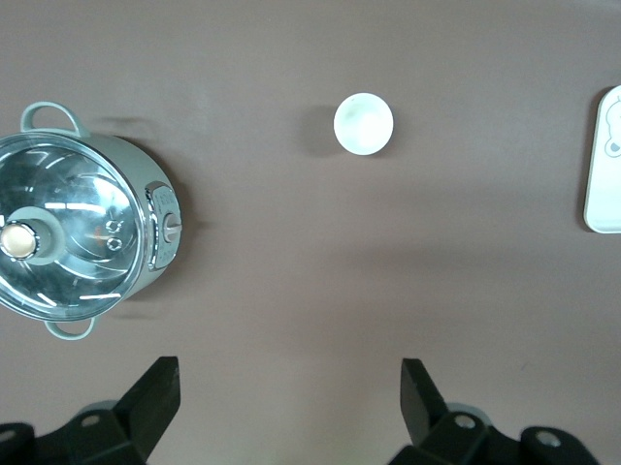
Input: Checking: how far is the point at column 501, row 85 from my camera right now? I need it in cm. Return JSON.
Output: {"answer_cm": 55.3}
Input: Quick one: depth of the cup located at column 364, row 123? I need it in cm. Return JSON.
Output: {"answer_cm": 54.1}
Input: Depth estimate for the point at column 154, row 417, please. I need it in cm. Return JSON.
Output: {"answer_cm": 13.0}
Input: Depth estimate for the point at column 502, row 191, please. I need it in cm. Return JSON.
Output: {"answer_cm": 58.5}
Input: Estimate depth: the point at column 17, row 362. I need it in cm. Return JSON.
Output: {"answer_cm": 65.1}
Input: How far off is the point at column 34, row 109 from whoever took this picture? I need it in cm. Return JSON.
Output: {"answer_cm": 45.5}
Input: which is nearer, the point at column 345, row 108 or the point at column 503, row 237
Return JSON.
Output: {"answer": "point at column 345, row 108"}
